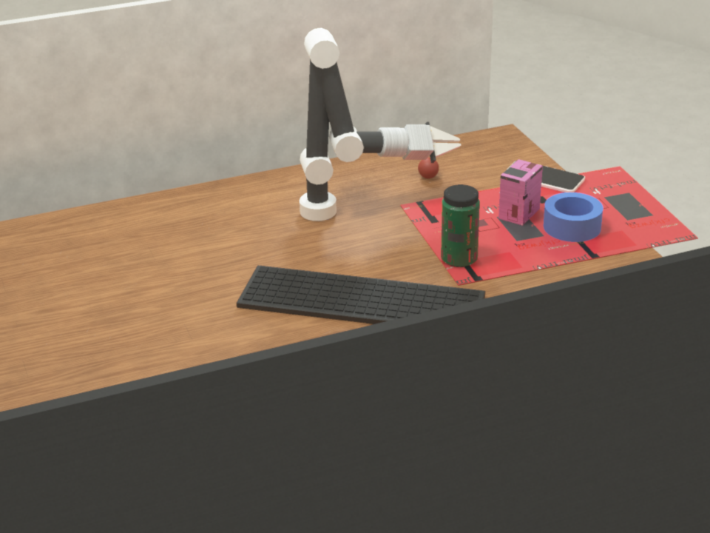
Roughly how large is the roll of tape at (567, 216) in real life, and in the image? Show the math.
Real span ≈ 10.9 cm
Edge pixels: (544, 215), (601, 219)
Span in pixels = √((601 - 544)² + (219 - 215)²) = 57 px
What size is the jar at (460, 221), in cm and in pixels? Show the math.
Real span ≈ 15.5 cm
Edge pixels: (459, 266), (461, 184)
Span in pixels = √((461 - 459)² + (266 - 184)²) = 82 px
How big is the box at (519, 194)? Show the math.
Real span ≈ 12.6 cm
Edge pixels: (518, 223), (522, 160)
Span in pixels = √((522 - 518)² + (223 - 160)²) = 63 px
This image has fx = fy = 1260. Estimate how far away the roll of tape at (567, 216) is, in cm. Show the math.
Depth = focal length × real span / span in pixels = 1260 × 10.9 / 57 = 240.9 cm
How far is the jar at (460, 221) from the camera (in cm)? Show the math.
Depth = focal length × real span / span in pixels = 1260 × 15.5 / 82 = 238.2 cm
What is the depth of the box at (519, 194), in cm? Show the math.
Depth = focal length × real span / span in pixels = 1260 × 12.6 / 63 = 252.0 cm
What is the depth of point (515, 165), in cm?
250.4
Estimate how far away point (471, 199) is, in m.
2.299
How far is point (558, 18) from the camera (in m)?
5.740
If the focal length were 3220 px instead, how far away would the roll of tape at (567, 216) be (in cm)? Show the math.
Depth = focal length × real span / span in pixels = 3220 × 10.9 / 57 = 615.8 cm
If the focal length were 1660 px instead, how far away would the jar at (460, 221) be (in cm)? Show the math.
Depth = focal length × real span / span in pixels = 1660 × 15.5 / 82 = 313.8 cm
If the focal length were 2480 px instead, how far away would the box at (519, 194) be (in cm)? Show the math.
Depth = focal length × real span / span in pixels = 2480 × 12.6 / 63 = 496.0 cm
